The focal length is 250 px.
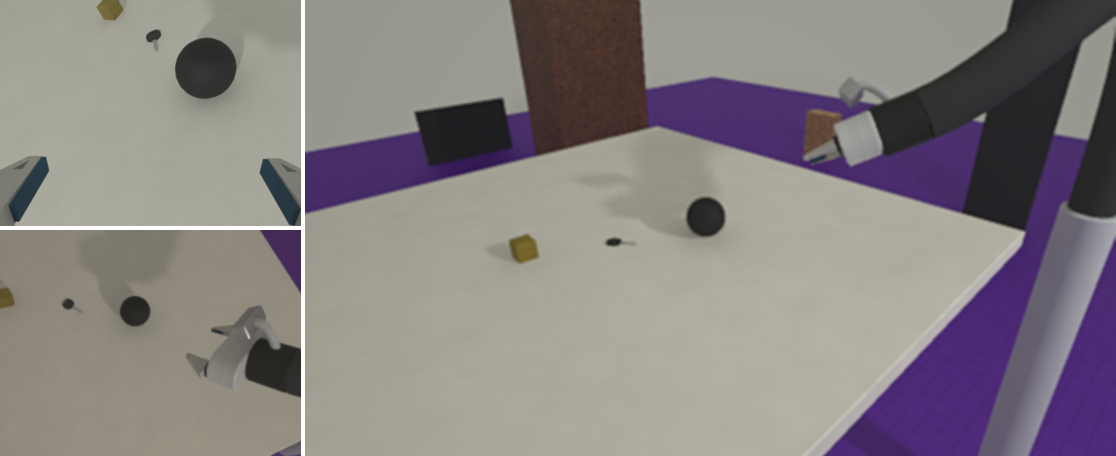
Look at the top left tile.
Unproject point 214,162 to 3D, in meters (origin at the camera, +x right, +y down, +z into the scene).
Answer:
(0.064, 0.050, 0.245)

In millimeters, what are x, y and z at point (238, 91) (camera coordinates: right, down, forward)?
(101, -24, 281)

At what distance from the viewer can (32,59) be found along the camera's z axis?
519 mm

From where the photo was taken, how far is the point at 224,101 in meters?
0.281

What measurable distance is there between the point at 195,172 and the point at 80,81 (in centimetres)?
25.4

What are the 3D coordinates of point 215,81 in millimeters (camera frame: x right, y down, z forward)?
(65, -31, 247)

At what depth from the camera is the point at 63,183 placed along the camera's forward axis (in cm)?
30.2

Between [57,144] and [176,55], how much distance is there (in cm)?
21.1

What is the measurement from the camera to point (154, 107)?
31.6 centimetres

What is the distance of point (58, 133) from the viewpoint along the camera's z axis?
358 millimetres

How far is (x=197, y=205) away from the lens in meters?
0.228

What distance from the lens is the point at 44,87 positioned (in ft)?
1.450

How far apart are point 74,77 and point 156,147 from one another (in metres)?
0.222

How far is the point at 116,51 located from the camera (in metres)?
0.419

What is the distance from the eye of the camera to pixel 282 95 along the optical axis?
0.258 m

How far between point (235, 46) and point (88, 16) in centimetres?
34.7

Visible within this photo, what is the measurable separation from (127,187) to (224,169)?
10.3cm

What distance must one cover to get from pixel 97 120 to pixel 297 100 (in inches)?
9.50
